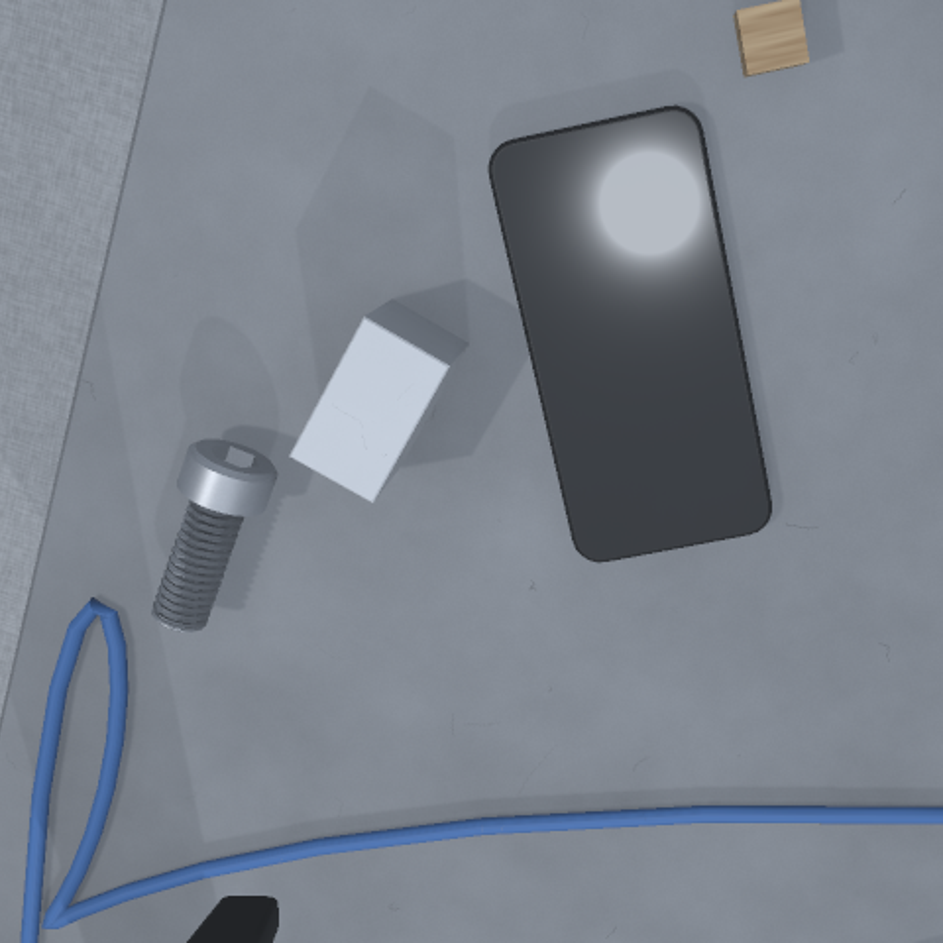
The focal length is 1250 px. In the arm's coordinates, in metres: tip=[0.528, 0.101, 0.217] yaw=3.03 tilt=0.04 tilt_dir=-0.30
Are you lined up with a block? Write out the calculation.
Block: at (378, 399)
Spot straight below the gripper: (668, 391)
Gap right in the picture ≈ -0.093 m
Gap up in the picture ≈ 0.003 m
Picture right, in the arm's axes = (cos(yaw), sin(yaw)) = (cos(3.03), sin(3.03)) = (-0.994, 0.111)
Picture up, in the arm's axes = (-sin(yaw), cos(yaw)) = (-0.111, -0.994)
Move = gap right × picture right + gap up × picture up = -0.093 × (-0.994, 0.111) + 0.003 × (-0.111, -0.994) = (0.092, -0.013) m
Goal = tip + move = (0.528, 0.101) + (0.092, -0.013) = (0.620, 0.088) m
Length of the move = √(0.092² + (-0.013)²) = 0.093 m
Lined up (within 0.02 m)? 0.093 ≥ 0.02, so no
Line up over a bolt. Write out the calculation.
Bolt: at (209, 527)
Spot straight below the gripper: (668, 391)
Gap right in the picture ≈ -0.158 m
Gap up in the picture ≈ -0.047 m
Picture right, in the arm's axes = (cos(yaw), sin(yaw)) = (cos(3.03), sin(3.03)) = (-0.994, 0.111)
Picture up, in the arm's axes = (-sin(yaw), cos(yaw)) = (-0.111, -0.994)
Move = gap right × picture right + gap up × picture up = -0.158 × (-0.994, 0.111) + (-0.047) × (-0.111, -0.994) = (0.162, 0.029) m
Goal = tip + move = (0.528, 0.101) + (0.162, 0.029) = (0.690, 0.130) m
Length of the move = √(0.162² + 0.029²) = 0.165 m
Lined up to begin with (within 0.02 m)? 0.165 ≥ 0.02, so no
